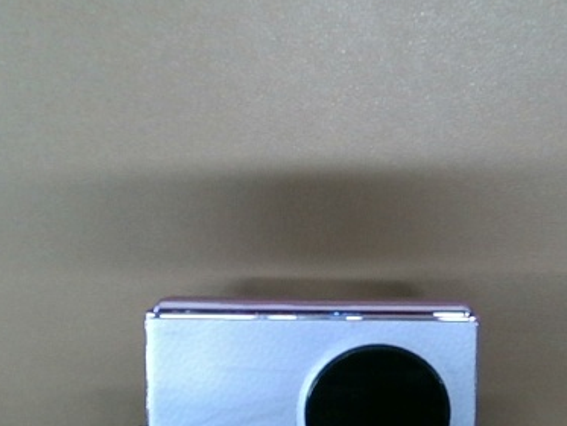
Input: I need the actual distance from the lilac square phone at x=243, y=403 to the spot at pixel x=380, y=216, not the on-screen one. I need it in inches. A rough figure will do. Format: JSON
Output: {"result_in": 3}
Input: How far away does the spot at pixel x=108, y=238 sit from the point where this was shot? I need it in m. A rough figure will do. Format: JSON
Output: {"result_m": 0.19}
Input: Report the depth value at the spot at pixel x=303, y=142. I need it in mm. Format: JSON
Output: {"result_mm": 177}
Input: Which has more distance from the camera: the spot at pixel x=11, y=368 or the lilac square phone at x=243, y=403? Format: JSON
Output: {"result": "spot at pixel x=11, y=368"}
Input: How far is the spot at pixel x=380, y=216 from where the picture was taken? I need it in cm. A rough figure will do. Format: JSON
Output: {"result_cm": 18}
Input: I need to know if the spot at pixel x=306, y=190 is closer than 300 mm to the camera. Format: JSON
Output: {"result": true}
